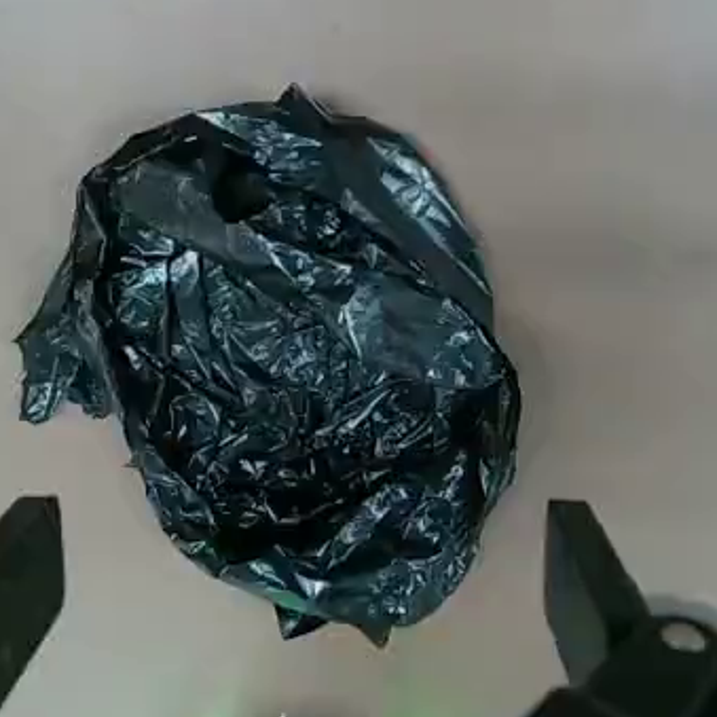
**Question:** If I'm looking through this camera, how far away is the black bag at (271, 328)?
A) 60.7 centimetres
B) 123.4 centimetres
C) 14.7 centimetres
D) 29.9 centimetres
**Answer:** A

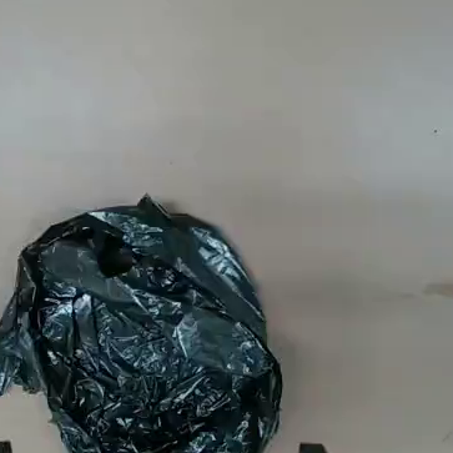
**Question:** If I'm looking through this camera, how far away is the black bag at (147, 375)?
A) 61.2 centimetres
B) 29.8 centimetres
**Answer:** A

